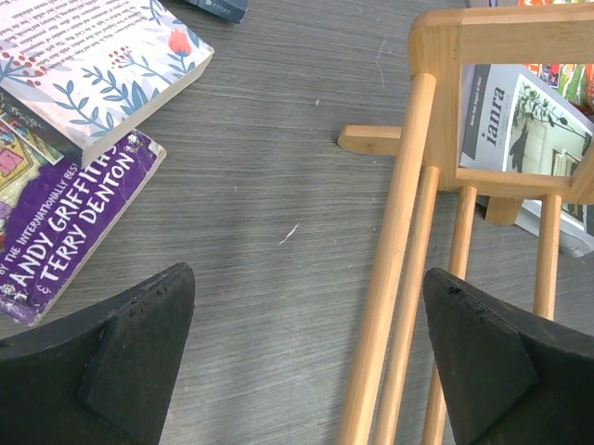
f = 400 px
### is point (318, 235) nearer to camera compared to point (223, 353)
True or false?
false

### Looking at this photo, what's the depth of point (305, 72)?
35.7 cm

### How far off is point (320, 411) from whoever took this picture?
31.0 cm

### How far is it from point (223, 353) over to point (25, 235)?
14.4 cm

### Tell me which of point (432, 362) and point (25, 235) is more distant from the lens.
point (432, 362)

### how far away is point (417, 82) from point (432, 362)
25.1 cm

